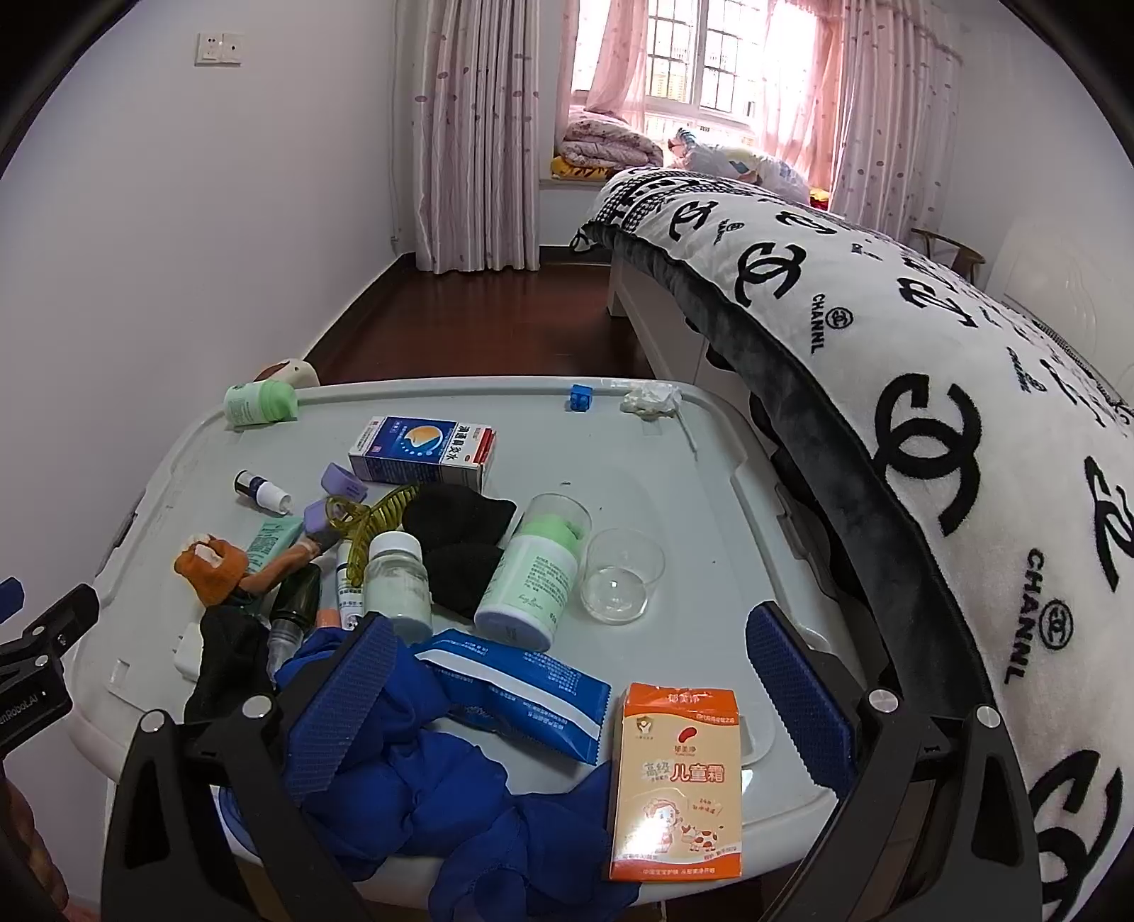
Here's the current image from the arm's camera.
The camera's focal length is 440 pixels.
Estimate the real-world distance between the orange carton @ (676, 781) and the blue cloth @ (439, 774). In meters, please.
0.111 m
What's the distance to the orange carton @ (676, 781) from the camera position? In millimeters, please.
172 mm
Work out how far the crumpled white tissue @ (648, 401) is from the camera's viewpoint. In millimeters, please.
411 mm
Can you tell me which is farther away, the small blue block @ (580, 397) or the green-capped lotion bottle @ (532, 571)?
The small blue block
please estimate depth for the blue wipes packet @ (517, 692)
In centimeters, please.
19.8 cm
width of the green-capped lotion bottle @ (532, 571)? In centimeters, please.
4.5 cm
